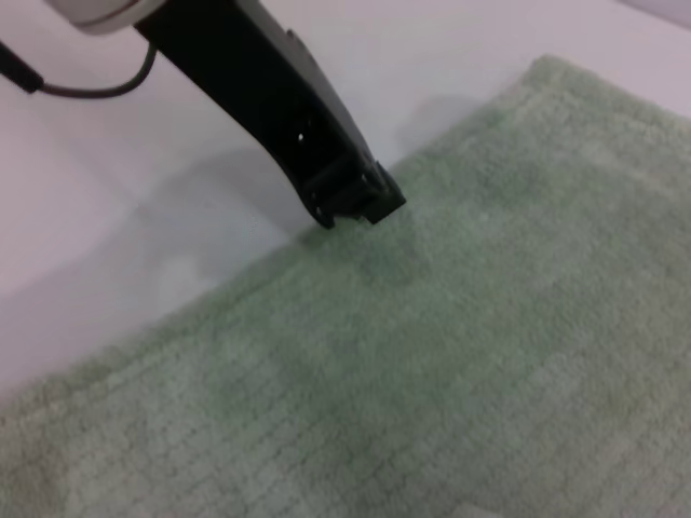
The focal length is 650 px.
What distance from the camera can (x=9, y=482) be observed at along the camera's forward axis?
0.750 ft

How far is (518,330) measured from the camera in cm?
26.6

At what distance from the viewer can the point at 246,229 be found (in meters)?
0.310

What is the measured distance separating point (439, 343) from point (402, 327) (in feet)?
0.055

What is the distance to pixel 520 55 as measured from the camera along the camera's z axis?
1.311 feet

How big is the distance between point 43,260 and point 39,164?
0.071 metres

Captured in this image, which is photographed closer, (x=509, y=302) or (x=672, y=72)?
(x=509, y=302)

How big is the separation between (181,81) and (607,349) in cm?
28.0

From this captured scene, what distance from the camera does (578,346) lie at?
0.261 m

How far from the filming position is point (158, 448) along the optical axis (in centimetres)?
23.9

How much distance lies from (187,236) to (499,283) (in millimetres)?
145

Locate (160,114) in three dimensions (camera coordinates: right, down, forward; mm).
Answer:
(-108, -82, 370)

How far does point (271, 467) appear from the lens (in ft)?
0.763

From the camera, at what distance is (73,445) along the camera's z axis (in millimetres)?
240

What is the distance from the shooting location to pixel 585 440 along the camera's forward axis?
0.774 ft

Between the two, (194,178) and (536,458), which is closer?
(536,458)

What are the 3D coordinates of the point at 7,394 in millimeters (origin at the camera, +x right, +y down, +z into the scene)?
(-133, 51, 253)

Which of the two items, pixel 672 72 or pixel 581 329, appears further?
pixel 672 72

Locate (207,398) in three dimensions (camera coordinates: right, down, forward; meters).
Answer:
(-0.055, 0.053, 0.251)

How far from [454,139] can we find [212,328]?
0.531ft

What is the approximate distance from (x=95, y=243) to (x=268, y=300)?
0.091 meters
